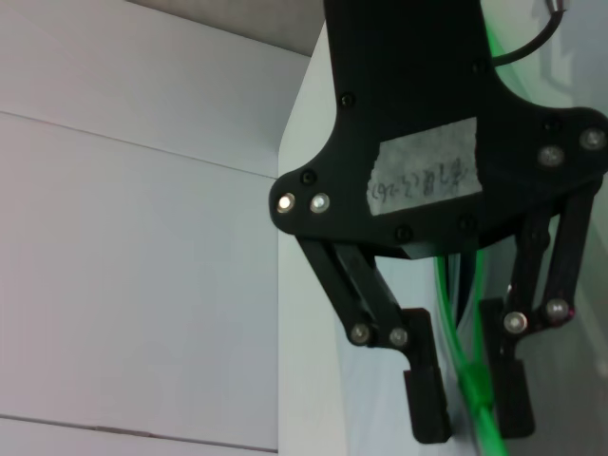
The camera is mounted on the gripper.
Figure out the depth difference between the spot at pixel (299, 422) and the closer spot at pixel (457, 59)
No need to be exact. -> ~15 inches
What's the z-distance of the spot at pixel (179, 246) from the camera? No need to be exact. -> ~27 inches
Which is the closer of the two, the spot at pixel (390, 340) or the spot at pixel (237, 294)? -> the spot at pixel (390, 340)
Who's farther from the camera here, the spot at pixel (148, 142) or the spot at pixel (422, 32)? -> the spot at pixel (148, 142)
How far do you reckon the spot at pixel (299, 422) is from the spot at pixel (179, 246)? No need to be exact. -> ~10 inches
How far apart are the spot at pixel (422, 32) and the spot at pixel (237, 294) in real space, point to point? No need to be exact. -> ~21 inches
